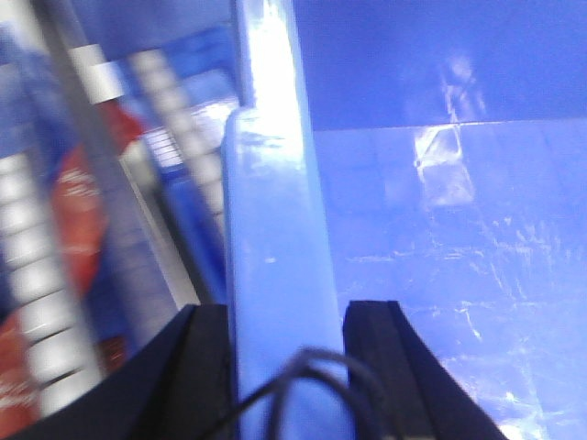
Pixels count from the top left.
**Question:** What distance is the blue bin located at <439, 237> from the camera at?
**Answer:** The distance from the camera to the blue bin located at <439, 237> is 11.4 inches.

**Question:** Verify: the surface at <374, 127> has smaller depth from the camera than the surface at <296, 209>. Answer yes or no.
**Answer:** no

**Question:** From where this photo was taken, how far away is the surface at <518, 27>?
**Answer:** Measured from the camera, the surface at <518, 27> is 10.1 inches away.

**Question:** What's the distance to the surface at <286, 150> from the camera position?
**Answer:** The camera's distance to the surface at <286, 150> comes out to 4.6 inches.

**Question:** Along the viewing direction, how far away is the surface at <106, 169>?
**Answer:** From the lens, the surface at <106, 169> is about 16.1 inches away.

